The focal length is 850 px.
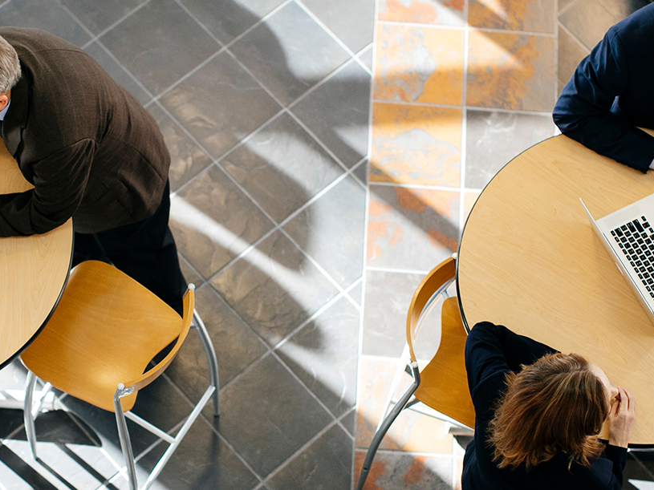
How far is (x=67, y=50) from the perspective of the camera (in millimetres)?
2293

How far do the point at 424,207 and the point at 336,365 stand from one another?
82cm

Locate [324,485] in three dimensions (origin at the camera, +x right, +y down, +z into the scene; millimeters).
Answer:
(-13, 919, 3240)

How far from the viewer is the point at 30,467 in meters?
3.18

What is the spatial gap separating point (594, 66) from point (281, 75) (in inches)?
62.4

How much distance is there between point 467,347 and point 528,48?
2174 millimetres

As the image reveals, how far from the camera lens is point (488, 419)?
2.27 meters

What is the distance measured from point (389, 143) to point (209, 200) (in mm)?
860

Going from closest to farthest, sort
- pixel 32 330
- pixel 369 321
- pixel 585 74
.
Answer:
1. pixel 32 330
2. pixel 585 74
3. pixel 369 321

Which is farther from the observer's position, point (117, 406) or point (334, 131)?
point (334, 131)

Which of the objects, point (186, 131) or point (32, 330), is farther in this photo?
point (186, 131)

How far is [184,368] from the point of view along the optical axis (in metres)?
3.39

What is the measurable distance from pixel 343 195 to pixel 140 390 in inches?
47.6

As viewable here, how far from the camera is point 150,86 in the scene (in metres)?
3.87

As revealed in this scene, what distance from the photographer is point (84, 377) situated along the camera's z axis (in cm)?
260

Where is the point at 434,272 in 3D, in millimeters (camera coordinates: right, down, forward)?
(332, 85, 2679)

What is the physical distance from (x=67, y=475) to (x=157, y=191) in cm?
124

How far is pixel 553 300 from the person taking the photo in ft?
8.33

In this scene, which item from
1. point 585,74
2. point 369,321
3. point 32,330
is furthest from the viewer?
point 369,321

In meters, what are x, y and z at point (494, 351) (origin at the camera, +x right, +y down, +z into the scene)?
(0.46, 0.29, 2.37)

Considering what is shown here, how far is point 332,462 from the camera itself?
3.28 metres

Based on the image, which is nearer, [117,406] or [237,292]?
[117,406]

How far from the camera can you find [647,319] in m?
2.53
